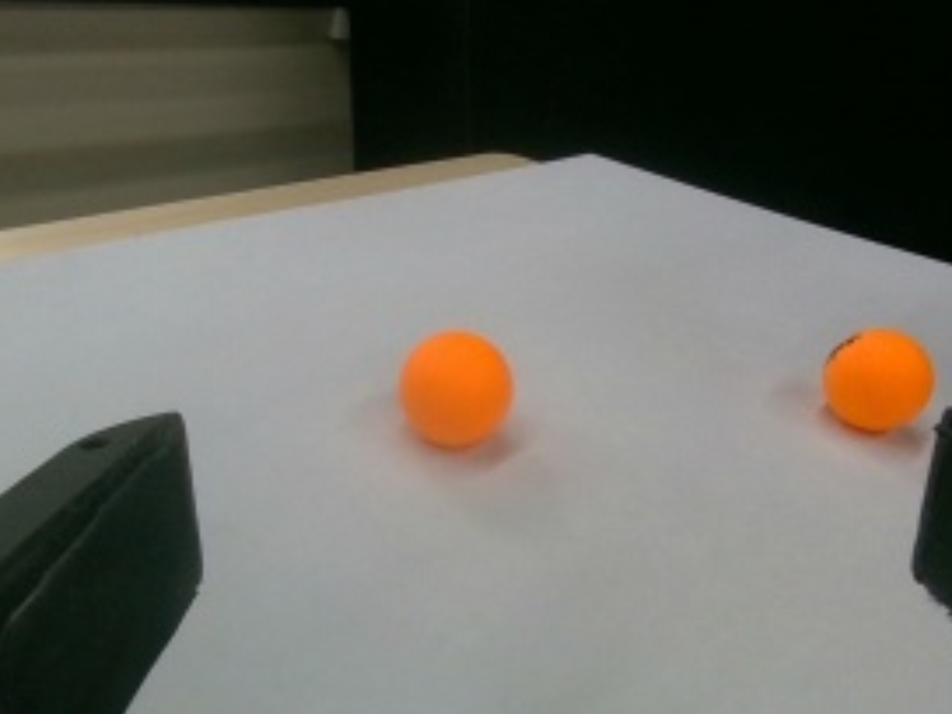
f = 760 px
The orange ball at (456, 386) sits 0.251 m from the camera.
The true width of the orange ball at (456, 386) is 0.038 m.
